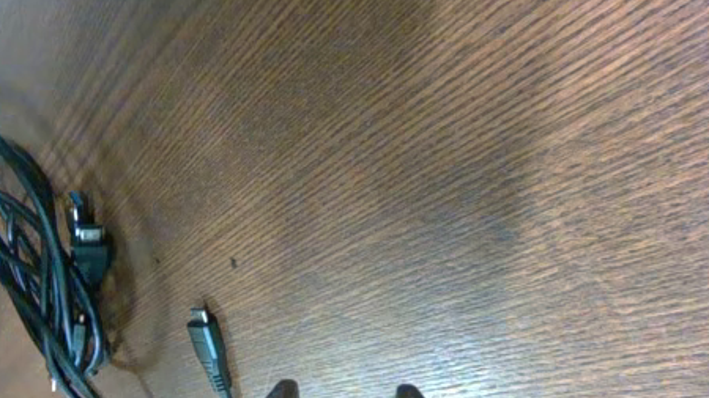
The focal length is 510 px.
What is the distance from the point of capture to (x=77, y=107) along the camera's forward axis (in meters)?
0.269

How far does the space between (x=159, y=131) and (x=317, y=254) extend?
0.321ft

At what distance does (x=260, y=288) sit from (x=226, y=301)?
0.029 metres

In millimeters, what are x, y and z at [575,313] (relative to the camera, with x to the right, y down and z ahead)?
(60, 31, 138)

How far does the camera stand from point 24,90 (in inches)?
11.90

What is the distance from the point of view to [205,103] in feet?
0.672

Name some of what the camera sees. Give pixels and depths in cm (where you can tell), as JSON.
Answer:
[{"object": "cables", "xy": [24, 254]}, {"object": "loose plug", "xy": [205, 339], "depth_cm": 24.6}]

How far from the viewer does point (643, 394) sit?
0.133 meters

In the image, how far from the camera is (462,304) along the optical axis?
0.159m

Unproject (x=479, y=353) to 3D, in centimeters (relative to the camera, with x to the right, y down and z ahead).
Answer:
(4.0, 4.9, 16.0)

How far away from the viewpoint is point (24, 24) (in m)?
0.278

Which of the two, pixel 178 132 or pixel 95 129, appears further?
pixel 95 129

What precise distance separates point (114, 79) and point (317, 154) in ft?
0.410

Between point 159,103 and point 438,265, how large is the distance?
143 millimetres

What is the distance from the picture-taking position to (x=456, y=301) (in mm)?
160

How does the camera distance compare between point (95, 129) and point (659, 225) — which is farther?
point (95, 129)

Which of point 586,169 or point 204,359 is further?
point 204,359

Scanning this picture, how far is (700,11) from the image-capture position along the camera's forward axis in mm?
105
